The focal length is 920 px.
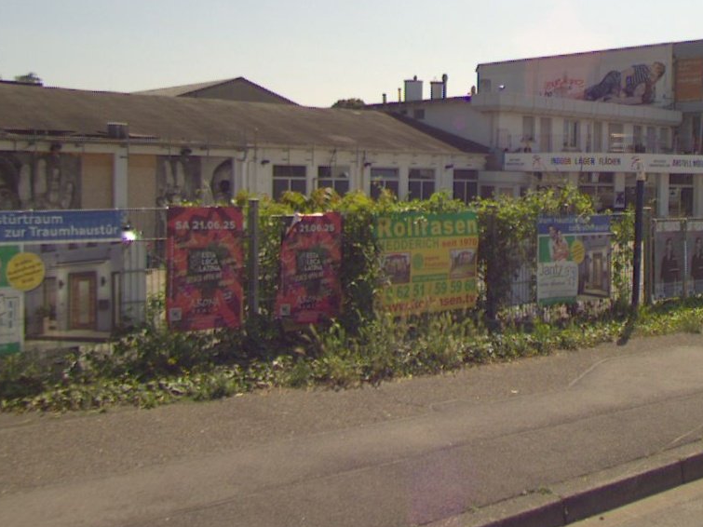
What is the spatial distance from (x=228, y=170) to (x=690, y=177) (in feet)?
83.7

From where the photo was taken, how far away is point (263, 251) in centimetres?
702

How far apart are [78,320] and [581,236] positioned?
5052 millimetres

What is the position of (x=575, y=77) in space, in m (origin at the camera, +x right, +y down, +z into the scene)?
(15.22, -12.05, 60.94)

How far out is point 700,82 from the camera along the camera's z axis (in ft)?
176

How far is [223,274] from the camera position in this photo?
672 centimetres

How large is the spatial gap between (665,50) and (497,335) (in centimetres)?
5262

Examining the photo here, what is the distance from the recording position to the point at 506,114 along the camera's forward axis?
4629 centimetres

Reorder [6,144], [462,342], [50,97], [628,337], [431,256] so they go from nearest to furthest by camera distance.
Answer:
[462,342], [431,256], [628,337], [6,144], [50,97]

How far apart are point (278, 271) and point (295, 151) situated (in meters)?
32.1

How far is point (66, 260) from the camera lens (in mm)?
6075

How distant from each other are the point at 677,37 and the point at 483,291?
51494 millimetres

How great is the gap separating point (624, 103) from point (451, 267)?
46.1 m

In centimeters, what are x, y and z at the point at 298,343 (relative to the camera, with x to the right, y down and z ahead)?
(-38, 57, 695)

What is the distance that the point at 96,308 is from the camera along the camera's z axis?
20.3 feet

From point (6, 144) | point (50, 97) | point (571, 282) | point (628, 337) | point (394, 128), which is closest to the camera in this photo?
point (628, 337)

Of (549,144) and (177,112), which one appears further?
(549,144)

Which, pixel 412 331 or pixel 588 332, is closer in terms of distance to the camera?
pixel 412 331

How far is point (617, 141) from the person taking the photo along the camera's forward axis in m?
52.2

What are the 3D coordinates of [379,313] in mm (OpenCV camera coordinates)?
(220, 354, 6886)

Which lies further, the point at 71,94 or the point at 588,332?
the point at 71,94

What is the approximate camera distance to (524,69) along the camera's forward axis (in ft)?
212

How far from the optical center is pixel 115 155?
26479 millimetres
